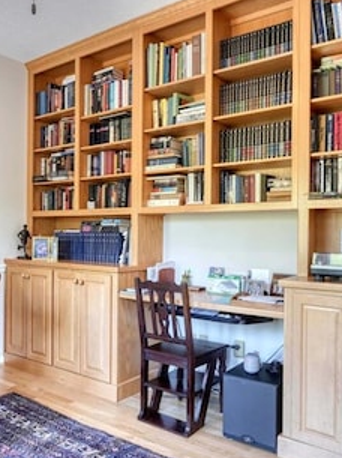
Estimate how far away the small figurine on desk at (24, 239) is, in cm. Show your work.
Edges: (23, 224), (23, 258)
True span ≈ 31.8 cm
Span in pixels = 258 - 224 = 34 px
Focal length ≈ 410 px
Distance = focal length * true span / span in pixels = 410 * 31.8 / 34 = 383.5 cm
